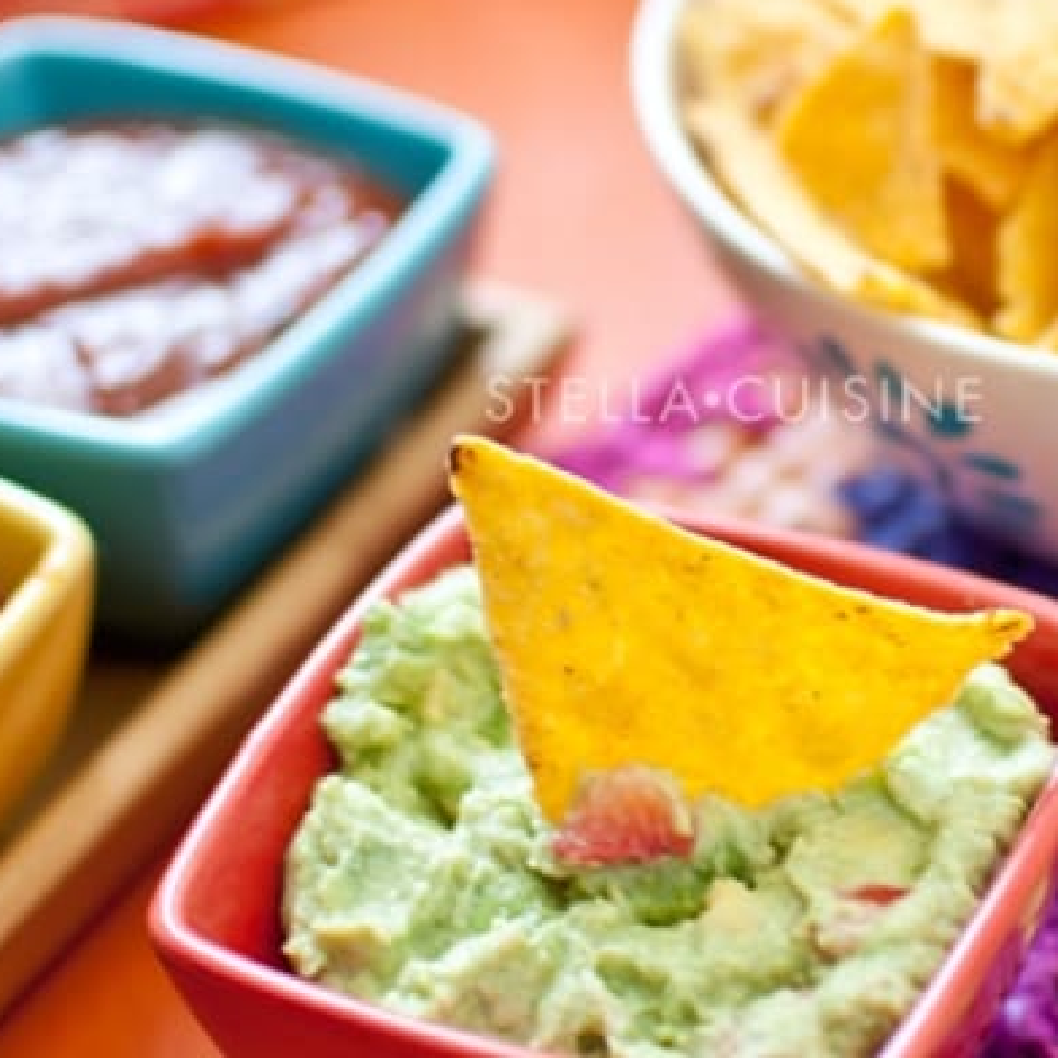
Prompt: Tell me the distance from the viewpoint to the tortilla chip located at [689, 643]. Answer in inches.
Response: 16.3 inches.

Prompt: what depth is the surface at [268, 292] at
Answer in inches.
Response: 19.9 inches.

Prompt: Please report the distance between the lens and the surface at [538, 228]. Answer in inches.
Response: 23.1 inches.

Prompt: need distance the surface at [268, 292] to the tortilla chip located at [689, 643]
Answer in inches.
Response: 4.4 inches.

